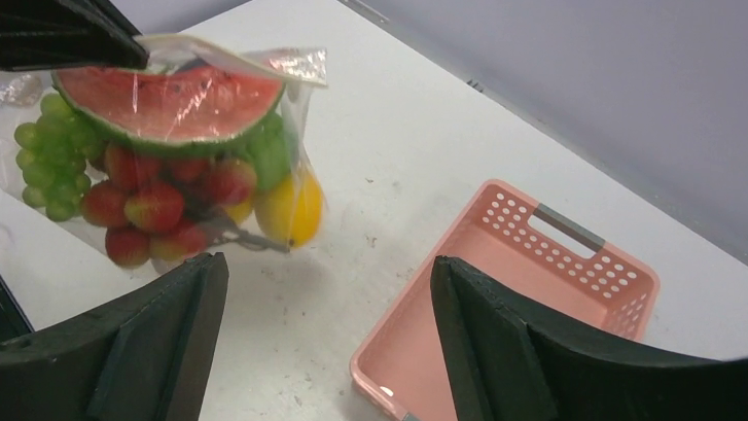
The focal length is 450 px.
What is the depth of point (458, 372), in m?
0.117
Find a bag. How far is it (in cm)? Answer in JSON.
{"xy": [152, 154], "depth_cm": 28.9}
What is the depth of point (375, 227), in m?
0.577
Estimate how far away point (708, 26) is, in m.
0.503
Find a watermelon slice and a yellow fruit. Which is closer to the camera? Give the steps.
Watermelon slice: at (183, 113), depth ≈ 28.4 cm
Yellow fruit: at (289, 203), depth ≈ 36.8 cm
Compare the depths: 28.4 < 36.8
Closer to the camera: watermelon slice
